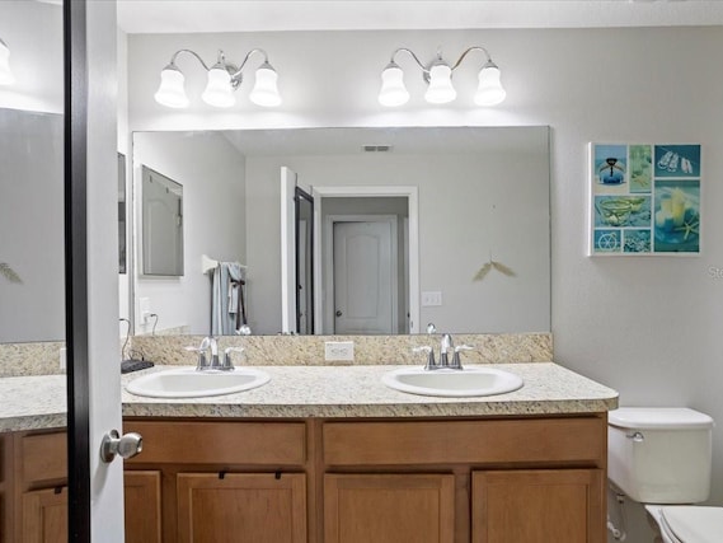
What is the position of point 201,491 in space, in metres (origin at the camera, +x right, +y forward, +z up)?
(-0.51, 1.40, -0.70)

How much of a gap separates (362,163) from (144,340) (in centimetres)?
128

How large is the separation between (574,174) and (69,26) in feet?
6.24

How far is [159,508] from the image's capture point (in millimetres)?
1404

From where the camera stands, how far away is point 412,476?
4.53ft

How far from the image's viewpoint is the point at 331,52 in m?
2.00

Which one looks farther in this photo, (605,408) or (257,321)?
(257,321)

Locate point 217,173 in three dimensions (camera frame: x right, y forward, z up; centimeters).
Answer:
(-66, 203, 45)

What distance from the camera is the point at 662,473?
1688mm

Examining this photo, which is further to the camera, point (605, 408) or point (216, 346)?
point (216, 346)

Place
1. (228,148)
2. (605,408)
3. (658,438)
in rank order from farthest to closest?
1. (228,148)
2. (658,438)
3. (605,408)

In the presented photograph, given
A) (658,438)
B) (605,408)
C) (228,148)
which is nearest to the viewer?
(605,408)

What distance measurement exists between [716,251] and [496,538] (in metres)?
1.59

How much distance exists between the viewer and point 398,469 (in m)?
1.39

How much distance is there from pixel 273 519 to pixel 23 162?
1222 millimetres

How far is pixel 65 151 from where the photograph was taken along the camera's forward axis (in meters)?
0.72

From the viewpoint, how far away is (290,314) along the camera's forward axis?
2.00 m

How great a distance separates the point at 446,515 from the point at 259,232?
1362mm

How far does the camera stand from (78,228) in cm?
75

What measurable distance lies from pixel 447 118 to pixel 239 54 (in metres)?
1.00

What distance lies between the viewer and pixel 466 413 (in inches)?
54.0

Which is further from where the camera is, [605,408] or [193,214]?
[193,214]

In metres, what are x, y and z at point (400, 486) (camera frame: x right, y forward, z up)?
(0.12, 1.38, -0.68)
